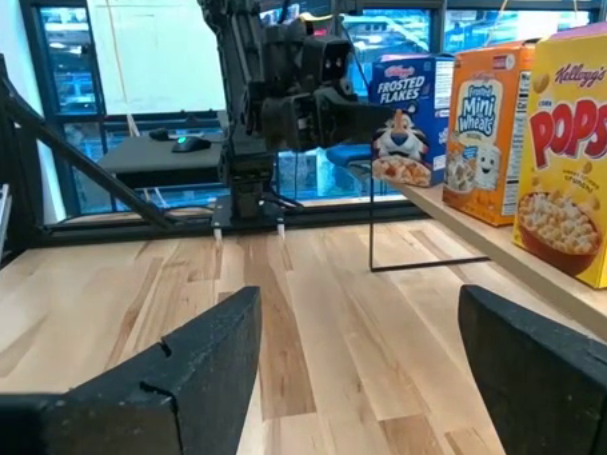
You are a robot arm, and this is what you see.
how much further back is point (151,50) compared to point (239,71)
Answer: 238.6 centimetres
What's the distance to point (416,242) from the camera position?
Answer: 68.9 centimetres
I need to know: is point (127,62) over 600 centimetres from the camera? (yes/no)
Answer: no
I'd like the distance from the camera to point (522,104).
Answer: 27.0 centimetres
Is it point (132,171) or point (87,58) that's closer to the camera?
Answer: point (132,171)
